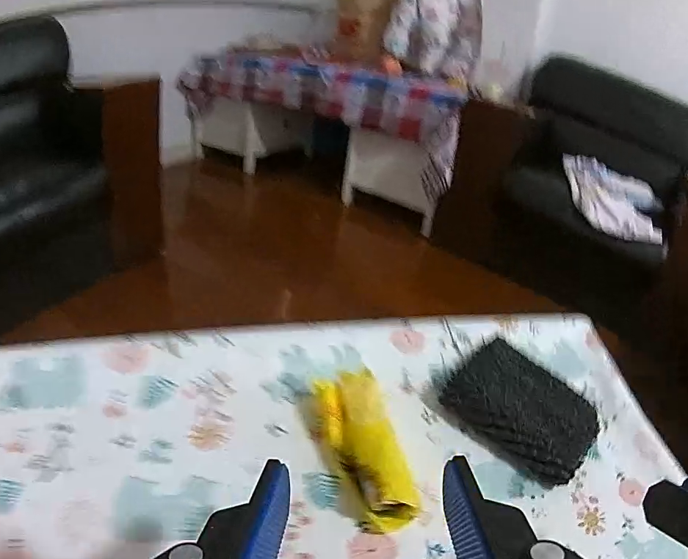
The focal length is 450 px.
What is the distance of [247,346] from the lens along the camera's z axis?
282mm

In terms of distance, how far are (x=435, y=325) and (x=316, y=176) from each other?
180.9cm

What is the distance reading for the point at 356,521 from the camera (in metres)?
0.20

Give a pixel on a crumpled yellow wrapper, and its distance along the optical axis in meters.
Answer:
(366, 450), 0.207 meters

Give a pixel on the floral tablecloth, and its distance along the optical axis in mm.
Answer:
[94, 447], 209 mm

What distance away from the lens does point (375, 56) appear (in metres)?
1.74

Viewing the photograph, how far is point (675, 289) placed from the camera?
3.452ft

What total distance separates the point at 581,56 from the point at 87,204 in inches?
74.79

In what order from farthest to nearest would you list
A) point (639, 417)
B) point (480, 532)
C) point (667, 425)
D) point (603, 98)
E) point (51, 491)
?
point (603, 98) → point (667, 425) → point (639, 417) → point (51, 491) → point (480, 532)

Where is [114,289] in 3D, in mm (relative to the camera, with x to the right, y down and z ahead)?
(-645, 6, 1160)

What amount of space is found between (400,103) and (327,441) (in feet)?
4.65

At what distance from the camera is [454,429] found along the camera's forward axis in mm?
252

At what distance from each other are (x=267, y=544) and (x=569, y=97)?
6.177 ft

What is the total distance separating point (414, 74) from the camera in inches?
66.25

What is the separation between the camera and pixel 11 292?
89.9 cm

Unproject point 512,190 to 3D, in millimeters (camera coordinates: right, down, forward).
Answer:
(499, -283, 1290)

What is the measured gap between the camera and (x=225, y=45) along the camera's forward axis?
6.511ft

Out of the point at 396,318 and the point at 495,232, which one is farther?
the point at 495,232

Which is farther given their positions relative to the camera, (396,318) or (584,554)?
(396,318)
